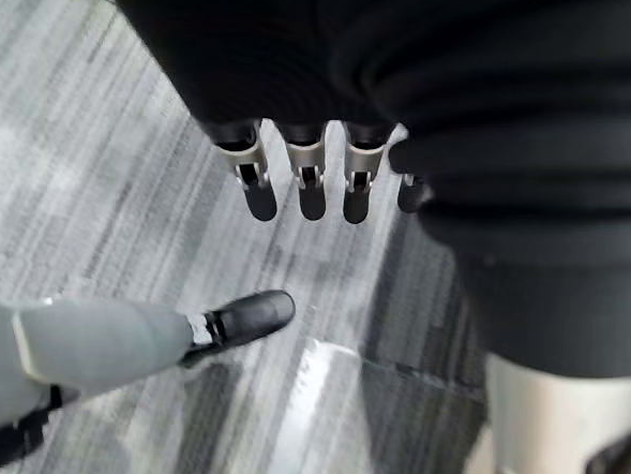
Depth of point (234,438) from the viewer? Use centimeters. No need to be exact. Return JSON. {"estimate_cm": 50}
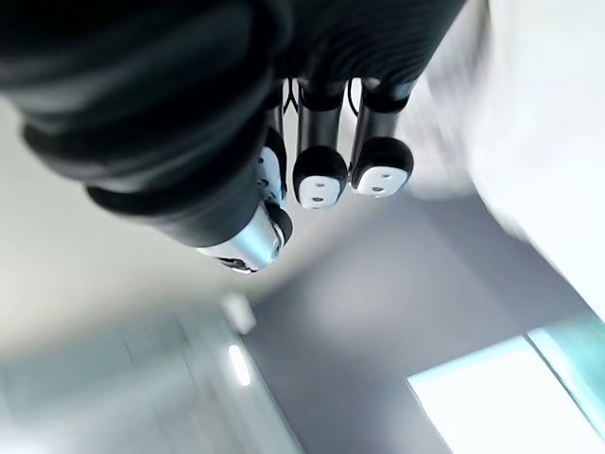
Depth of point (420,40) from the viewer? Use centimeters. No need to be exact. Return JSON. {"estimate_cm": 7}
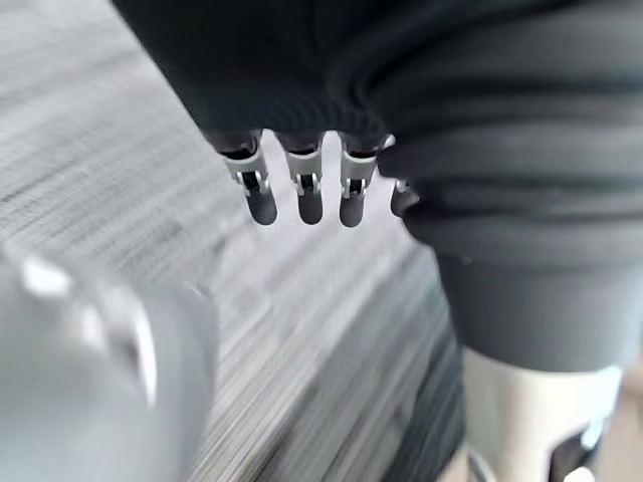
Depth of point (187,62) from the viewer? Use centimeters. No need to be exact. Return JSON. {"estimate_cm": 7}
